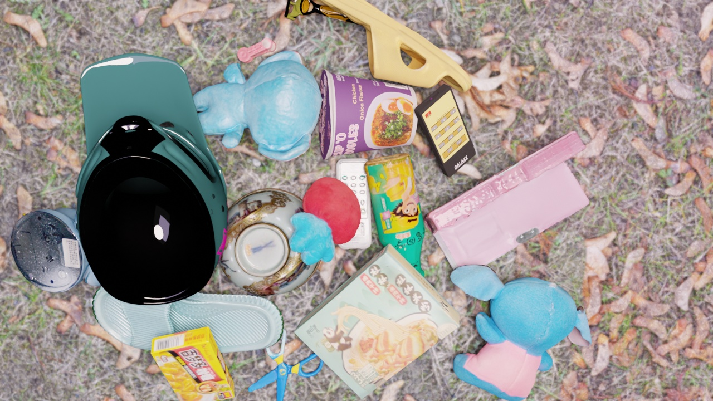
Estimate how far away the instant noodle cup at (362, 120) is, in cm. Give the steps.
Endpoints: (318, 118), (417, 118)
Physical span ≈ 13.6 cm
Span in pixels = 417 - 318 = 99 px
Focal length ≈ 510 px
Distance = focal length · physical span / span in pixels = 510 · 13.6 / 99 = 70.1 cm
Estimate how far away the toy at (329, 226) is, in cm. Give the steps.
Endpoints: (325, 177), (325, 262)
Physical span ≈ 11.5 cm
Span in pixels = 262 - 177 = 85 px
Distance = focal length · physical span / span in pixels = 510 · 11.5 / 85 = 69.0 cm
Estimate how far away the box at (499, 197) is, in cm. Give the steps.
Endpoints: (432, 234), (584, 146)
Physical span ≈ 24.9 cm
Span in pixels = √((584 - 432)² + (234 - 146)²) = 176 px
Distance = focal length · physical span / span in pixels = 510 · 24.9 / 176 = 72.2 cm
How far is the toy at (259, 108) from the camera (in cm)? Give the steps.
Endpoints: (193, 101), (321, 101)
Physical span ≈ 17.5 cm
Span in pixels = 321 - 193 = 128 px
Distance = focal length · physical span / span in pixels = 510 · 17.5 / 128 = 69.7 cm
